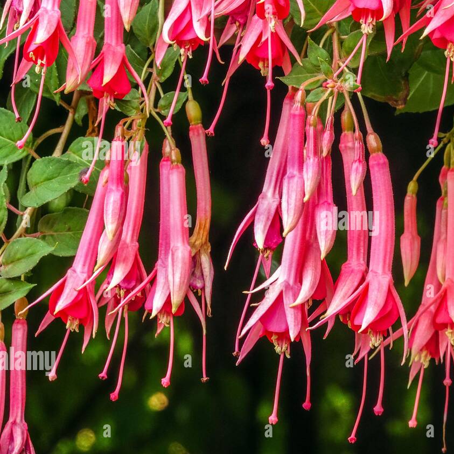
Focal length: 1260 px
Query: Camera distance of the elongated flower tube @ (354, 229) in cm? A rough figure will do. Number only.
Result: 36
Query: If you measured from the camera, would the pink fuchsia flower @ (202, 208) or the spot at (235, 110) be closer?
Result: pink fuchsia flower @ (202, 208)
Query: What's the length of the vector from the trumpet-shaped pink flower @ (410, 234) to the elongated flower tube @ (354, 229) in cm? A rough figure will do. Number only.
Result: 3
Query: quick q: the spot at (121, 246) farther from cam than the spot at (51, 389)?
Result: No.
Query: Range to the trumpet-shaped pink flower @ (410, 234) in cm? A rough figure will do. Number only.
Result: 38
